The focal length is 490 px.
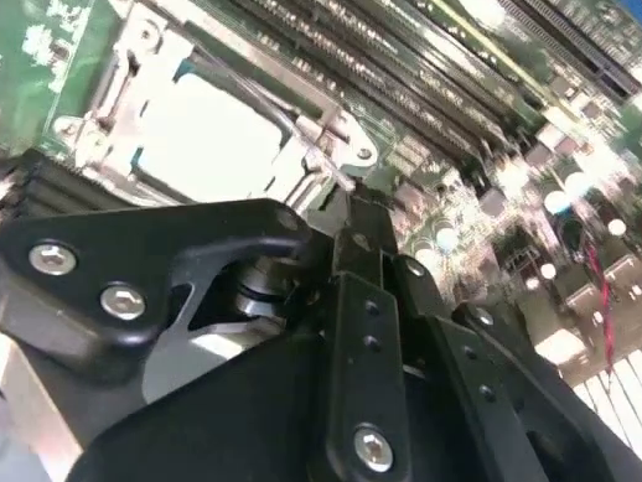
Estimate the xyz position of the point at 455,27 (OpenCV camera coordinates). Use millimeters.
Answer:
(41, -65, 147)

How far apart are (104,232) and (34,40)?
121mm

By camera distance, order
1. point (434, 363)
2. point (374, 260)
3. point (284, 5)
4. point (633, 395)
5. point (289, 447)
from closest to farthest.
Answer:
point (289, 447)
point (434, 363)
point (374, 260)
point (284, 5)
point (633, 395)

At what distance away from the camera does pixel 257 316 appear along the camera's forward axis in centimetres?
10.7

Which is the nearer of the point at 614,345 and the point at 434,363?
the point at 434,363

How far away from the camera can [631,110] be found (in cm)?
16.1

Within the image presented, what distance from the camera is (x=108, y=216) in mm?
83

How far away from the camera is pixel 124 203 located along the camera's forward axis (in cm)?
19.5

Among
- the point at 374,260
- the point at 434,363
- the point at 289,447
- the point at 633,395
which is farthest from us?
the point at 633,395

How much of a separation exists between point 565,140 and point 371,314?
0.390 feet

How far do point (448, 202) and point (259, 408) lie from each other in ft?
0.448

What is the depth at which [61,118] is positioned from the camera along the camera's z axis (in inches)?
6.95

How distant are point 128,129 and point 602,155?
16.7cm

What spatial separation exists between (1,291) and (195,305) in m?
0.037

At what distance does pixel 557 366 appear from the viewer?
0.643ft

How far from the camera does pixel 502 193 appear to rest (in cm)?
16.3

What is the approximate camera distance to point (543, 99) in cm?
14.2

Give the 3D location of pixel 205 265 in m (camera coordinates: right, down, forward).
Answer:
(-0.021, 0.005, 0.091)

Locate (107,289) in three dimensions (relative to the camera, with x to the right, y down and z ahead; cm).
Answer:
(-3.0, 0.7, 7.0)

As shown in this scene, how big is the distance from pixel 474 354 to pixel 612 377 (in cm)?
12.2

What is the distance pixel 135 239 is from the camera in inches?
3.21

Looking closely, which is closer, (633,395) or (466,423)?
(466,423)

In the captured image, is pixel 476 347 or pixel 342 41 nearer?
pixel 476 347
